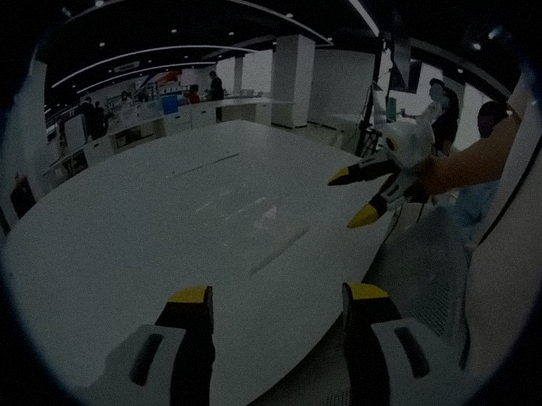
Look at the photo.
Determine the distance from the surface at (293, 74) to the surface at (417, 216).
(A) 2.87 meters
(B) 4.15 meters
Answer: B
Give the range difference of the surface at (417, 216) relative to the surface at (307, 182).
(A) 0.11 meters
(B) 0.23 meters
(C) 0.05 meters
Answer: B
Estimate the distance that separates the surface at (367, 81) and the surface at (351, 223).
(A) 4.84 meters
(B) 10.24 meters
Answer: A
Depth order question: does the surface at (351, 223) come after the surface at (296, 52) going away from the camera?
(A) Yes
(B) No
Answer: B
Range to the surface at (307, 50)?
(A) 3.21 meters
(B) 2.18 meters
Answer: A
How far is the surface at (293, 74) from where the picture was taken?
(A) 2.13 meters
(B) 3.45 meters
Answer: B
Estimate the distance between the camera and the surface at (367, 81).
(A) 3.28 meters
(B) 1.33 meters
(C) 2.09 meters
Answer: A
